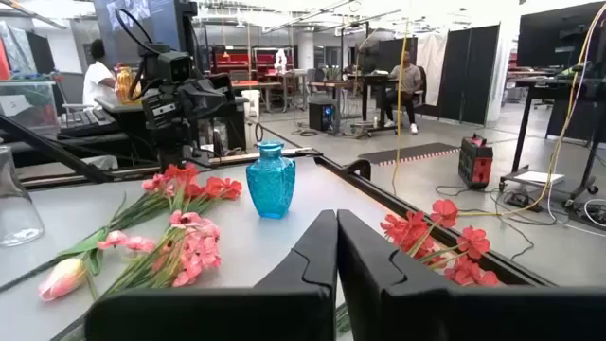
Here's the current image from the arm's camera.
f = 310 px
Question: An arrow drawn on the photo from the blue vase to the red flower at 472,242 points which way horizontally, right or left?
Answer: Right.

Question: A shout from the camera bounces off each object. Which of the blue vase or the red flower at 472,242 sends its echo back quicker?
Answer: The red flower.

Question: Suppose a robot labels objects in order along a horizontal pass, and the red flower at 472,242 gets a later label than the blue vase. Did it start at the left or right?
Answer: Left.

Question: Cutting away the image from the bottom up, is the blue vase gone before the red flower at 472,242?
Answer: No.

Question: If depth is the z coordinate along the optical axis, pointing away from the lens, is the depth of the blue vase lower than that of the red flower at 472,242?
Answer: No.

